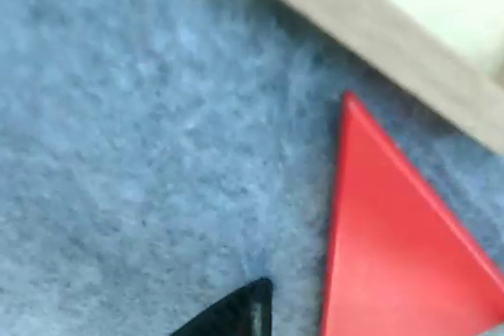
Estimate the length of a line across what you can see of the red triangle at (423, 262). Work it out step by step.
Actual span ≈ 4.0 cm
Edges: (328, 253), (498, 270)
Span in the image = sqrt((498 - 328)^2 + (270 - 253)^2) = 171 px
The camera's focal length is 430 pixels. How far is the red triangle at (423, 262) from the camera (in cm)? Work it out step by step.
Depth = focal length * actual span / span in the image = 430 * 4.0 / 171 = 10.1 cm
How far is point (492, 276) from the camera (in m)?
0.100
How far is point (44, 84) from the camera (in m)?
0.091
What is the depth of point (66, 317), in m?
0.127
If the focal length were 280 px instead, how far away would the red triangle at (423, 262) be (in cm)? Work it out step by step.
Depth = focal length * actual span / span in the image = 280 * 4.0 / 171 = 6.5 cm
